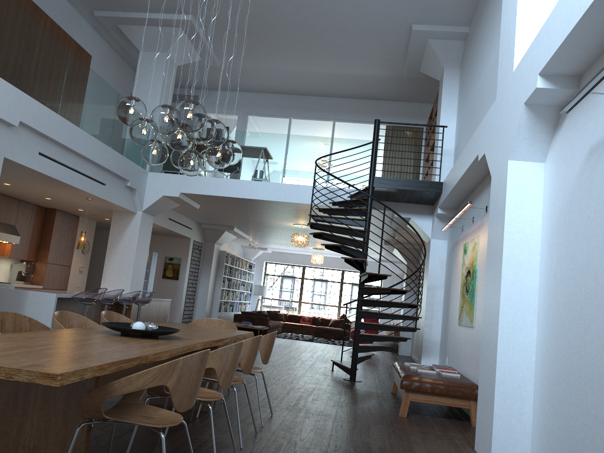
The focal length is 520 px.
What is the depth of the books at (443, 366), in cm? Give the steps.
Edges: (433, 367), (455, 368)
Real span ~ 29.7 cm
Apparent span = sqrt((455 - 433)**2 + (368 - 367)**2) = 22 px
Depth = focal length * real span / apparent span = 520 * 29.7 / 22 = 702.0 cm
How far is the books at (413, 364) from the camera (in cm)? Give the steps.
Edges: (404, 363), (422, 365)
Real span ~ 25.2 cm
Apparent span = sqrt((422 - 404)**2 + (365 - 363)**2) = 18 px
Depth = focal length * real span / apparent span = 520 * 25.2 / 18 = 728.0 cm
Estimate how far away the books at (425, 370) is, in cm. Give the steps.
Edges: (416, 369), (436, 371)
Real span ~ 24.6 cm
Apparent span = sqrt((436 - 416)**2 + (371 - 369)**2) = 20 px
Depth = focal length * real span / apparent span = 520 * 24.6 / 20 = 639.6 cm
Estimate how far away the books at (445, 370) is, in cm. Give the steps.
Edges: (434, 368), (457, 370)
Real span ~ 31.0 cm
Apparent span = sqrt((457 - 434)**2 + (370 - 368)**2) = 23 px
Depth = focal length * real span / apparent span = 520 * 31.0 / 23 = 700.9 cm
